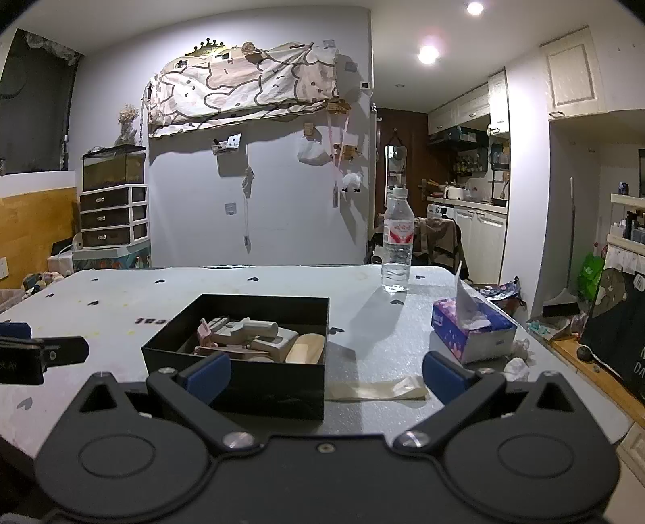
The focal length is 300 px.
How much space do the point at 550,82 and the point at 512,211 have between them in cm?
93.8

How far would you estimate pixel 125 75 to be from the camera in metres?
1.088

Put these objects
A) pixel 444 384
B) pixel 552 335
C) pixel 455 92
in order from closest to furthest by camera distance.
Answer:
pixel 444 384 < pixel 552 335 < pixel 455 92

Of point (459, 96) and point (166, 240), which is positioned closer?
point (166, 240)

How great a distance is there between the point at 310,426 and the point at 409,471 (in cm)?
25.4

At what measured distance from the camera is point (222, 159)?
1295 mm

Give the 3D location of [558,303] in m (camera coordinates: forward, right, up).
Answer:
(1.445, 1.411, -0.150)

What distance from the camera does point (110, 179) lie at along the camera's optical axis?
43.11 inches

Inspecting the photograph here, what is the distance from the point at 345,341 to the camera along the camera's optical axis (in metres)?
0.442

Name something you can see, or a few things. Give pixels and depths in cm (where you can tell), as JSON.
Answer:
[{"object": "purple tissue box", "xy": [471, 327], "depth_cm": 35.9}, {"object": "flat translucent bag", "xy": [374, 389], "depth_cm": 32.9}, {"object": "clear water bottle", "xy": [397, 241]}, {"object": "black open box", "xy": [250, 387], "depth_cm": 27.0}]

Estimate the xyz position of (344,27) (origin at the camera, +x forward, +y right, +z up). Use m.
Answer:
(1.117, 0.078, 1.271)

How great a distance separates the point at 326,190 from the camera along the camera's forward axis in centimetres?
136.6

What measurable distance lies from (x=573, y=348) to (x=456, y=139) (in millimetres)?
2342

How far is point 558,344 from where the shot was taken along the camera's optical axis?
4.185ft

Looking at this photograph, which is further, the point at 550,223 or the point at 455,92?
the point at 455,92

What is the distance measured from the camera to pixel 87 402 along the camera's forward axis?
5.9 centimetres

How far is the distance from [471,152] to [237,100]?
2771 millimetres

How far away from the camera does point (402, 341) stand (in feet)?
1.442
